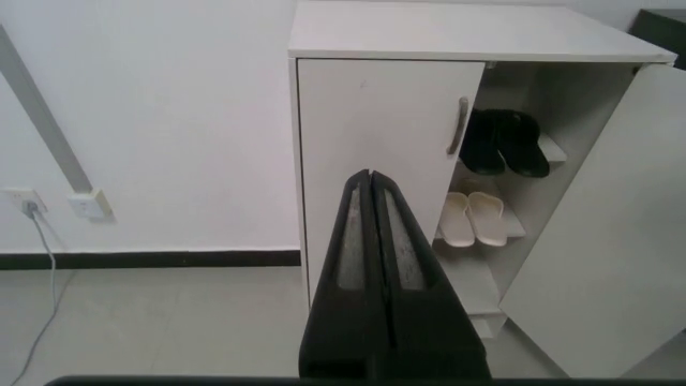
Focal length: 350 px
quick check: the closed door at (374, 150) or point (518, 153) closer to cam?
The closed door at (374, 150)
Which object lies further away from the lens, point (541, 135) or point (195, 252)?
Point (195, 252)
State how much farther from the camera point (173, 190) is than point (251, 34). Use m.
0.238 m
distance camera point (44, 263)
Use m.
1.105 m
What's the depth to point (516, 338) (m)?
1.026 m
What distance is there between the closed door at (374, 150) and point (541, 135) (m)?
0.424 m
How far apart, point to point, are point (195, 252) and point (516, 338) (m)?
0.998 m
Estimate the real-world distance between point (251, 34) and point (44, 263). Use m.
1.005 m
